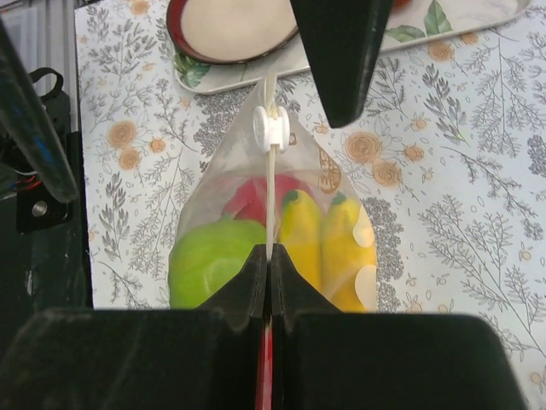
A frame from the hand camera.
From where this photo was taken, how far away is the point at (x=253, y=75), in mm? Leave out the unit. 424
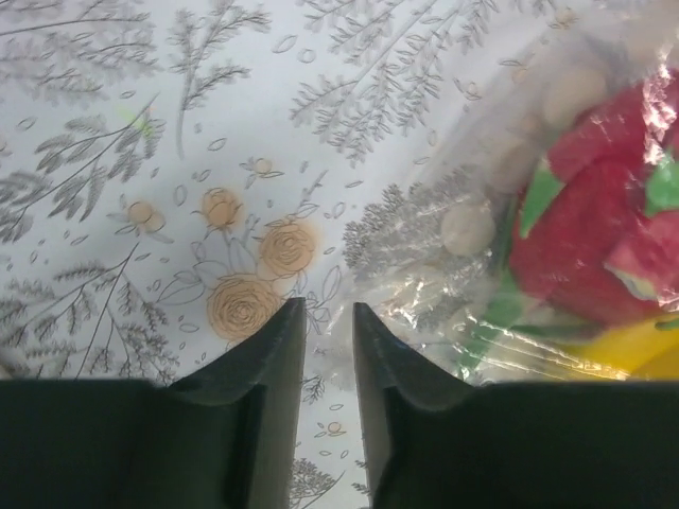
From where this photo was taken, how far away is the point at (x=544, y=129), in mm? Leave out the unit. 216
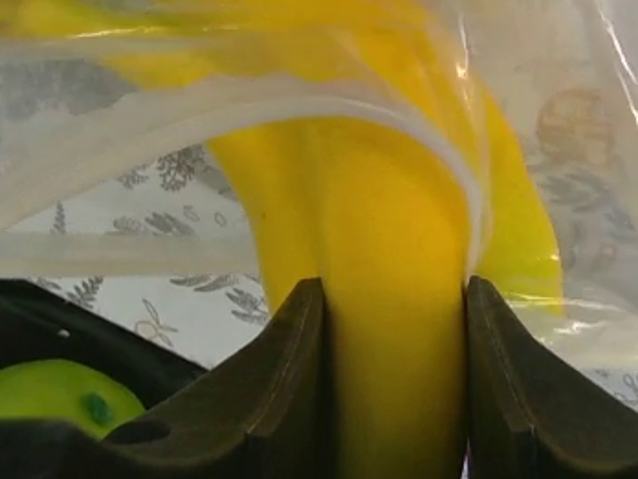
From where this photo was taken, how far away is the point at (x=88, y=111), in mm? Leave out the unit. 254
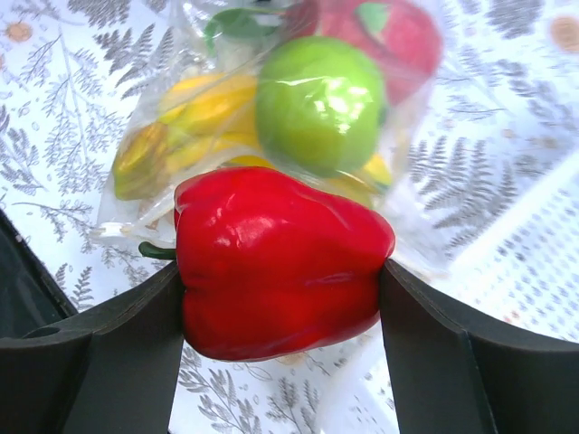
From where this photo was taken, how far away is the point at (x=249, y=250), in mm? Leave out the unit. 110
